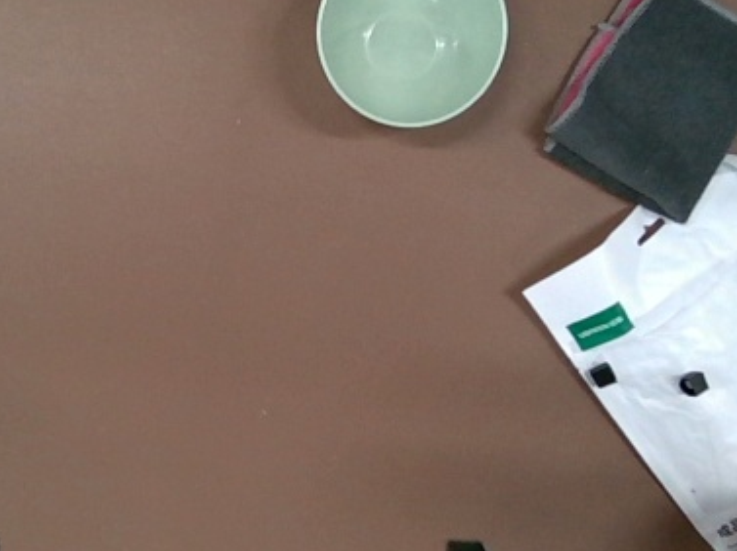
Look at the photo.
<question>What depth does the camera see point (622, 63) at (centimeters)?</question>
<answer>Roughly 53.6 cm.</answer>
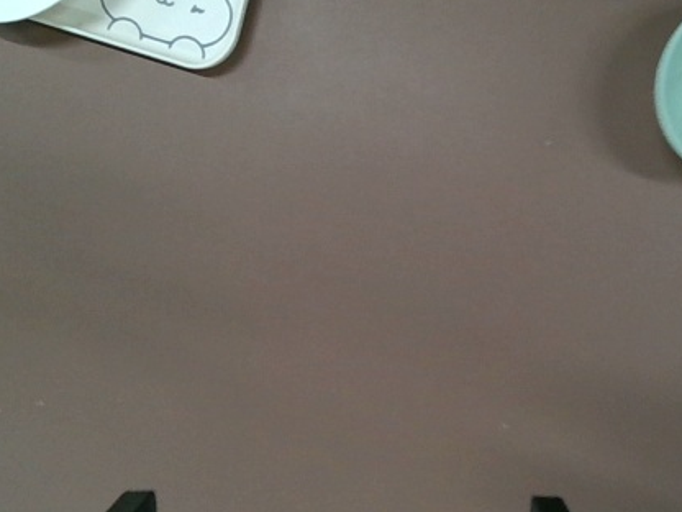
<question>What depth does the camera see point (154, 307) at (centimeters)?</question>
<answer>Roughly 54.7 cm.</answer>
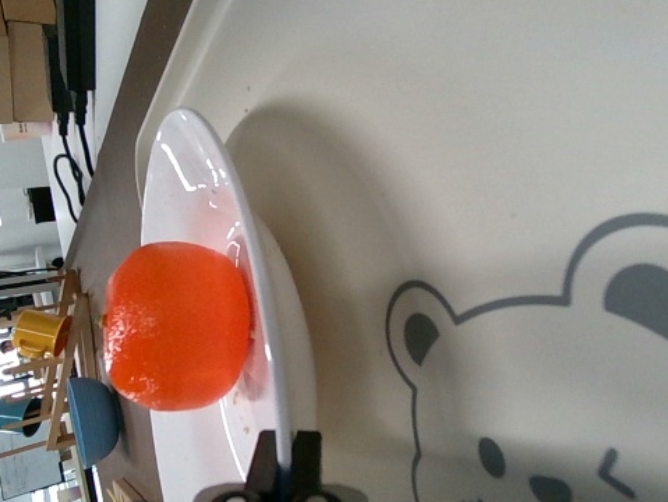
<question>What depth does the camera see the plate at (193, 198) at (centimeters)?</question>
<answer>Roughly 23.9 cm.</answer>
